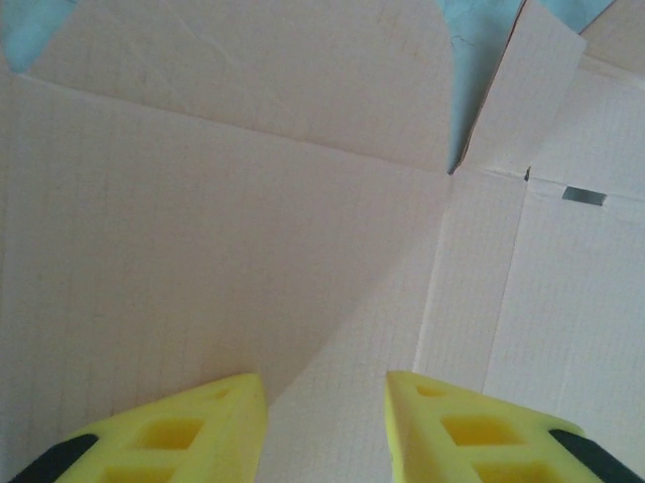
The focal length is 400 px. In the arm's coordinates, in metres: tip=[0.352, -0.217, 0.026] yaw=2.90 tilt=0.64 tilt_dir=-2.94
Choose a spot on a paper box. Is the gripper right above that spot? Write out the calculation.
Paper box: pixel (232, 200)
Where the gripper would land: (300, 376)
Error right in the picture ≈ -0.015 m
Error up in the picture ≈ 0.046 m
Picture right, in the arm's axes = (cos(yaw), sin(yaw)) = (cos(2.90), sin(2.90)) = (-0.971, 0.239)
Picture up, in the arm's axes = (-sin(yaw), cos(yaw)) = (-0.239, -0.971)
Move = error right × picture right + error up × picture up = -0.015 × (-0.971, 0.239) + 0.046 × (-0.239, -0.971) = (0.004, -0.048) m
Target = tip + move = (0.352, -0.217) + (0.004, -0.048) = (0.356, -0.265) m
Length of the move = √(0.004² + (-0.048)²) = 0.048 m
Lined up (within 0.02 m)? 0.048 ≥ 0.02, so no
